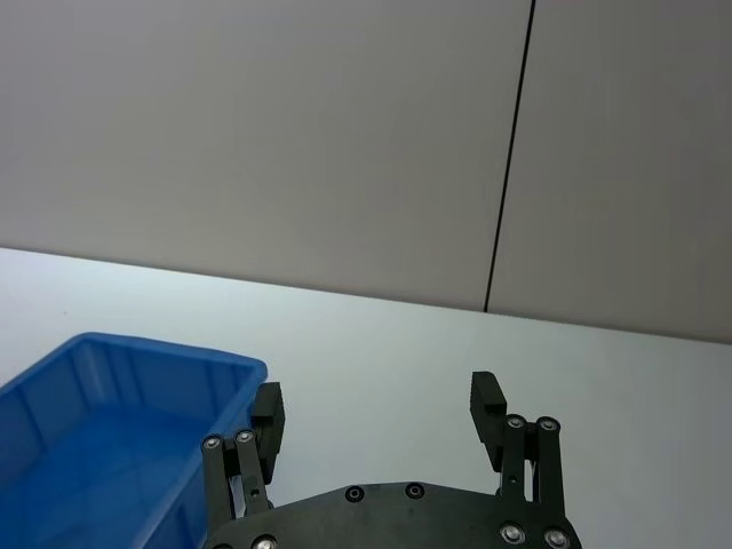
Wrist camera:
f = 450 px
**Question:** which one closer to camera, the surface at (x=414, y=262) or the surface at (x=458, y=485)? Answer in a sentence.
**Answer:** The surface at (x=458, y=485) is closest.

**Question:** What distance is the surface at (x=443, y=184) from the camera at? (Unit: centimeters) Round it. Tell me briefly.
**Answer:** Close to 51 cm.

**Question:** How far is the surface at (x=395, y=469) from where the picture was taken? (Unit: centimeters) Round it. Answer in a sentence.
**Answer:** It's about 35 cm away.

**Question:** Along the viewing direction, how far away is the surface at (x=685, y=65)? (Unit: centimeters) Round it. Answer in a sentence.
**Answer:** The depth is 41 cm.

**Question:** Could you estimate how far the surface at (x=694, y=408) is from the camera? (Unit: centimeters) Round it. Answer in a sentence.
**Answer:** It's about 42 cm away.

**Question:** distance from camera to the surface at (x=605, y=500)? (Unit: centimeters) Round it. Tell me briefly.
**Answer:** Looks like 33 cm.

